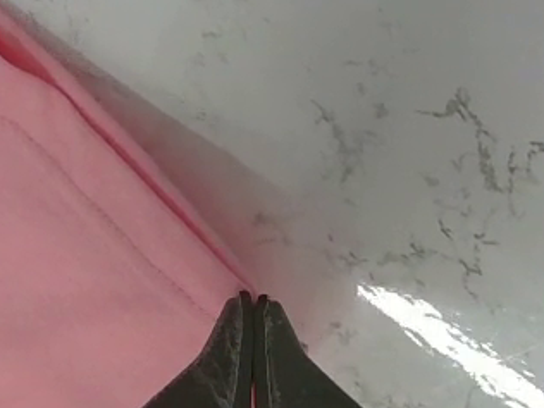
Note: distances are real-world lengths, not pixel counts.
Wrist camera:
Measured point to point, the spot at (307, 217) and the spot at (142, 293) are 5.2 cm apart.
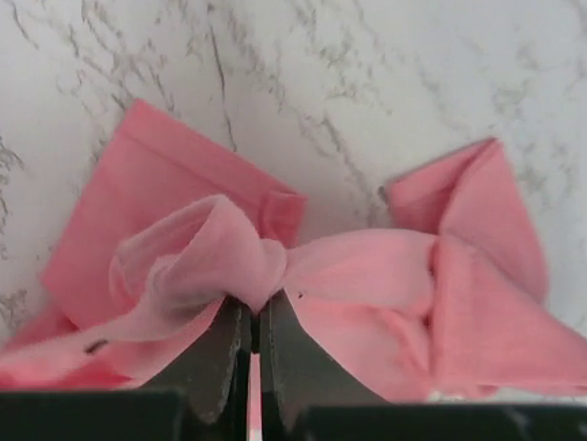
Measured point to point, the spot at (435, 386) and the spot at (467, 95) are 22.9 cm apart.
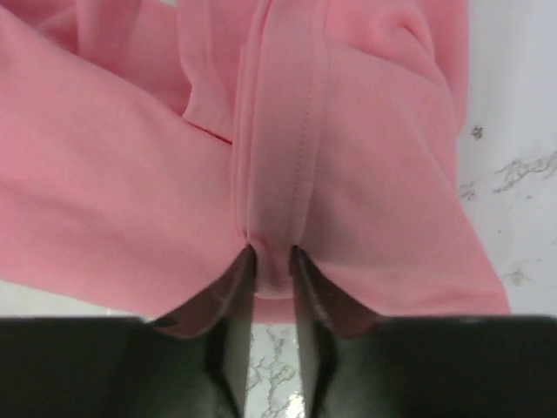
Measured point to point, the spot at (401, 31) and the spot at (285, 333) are 14.7 cm apart.
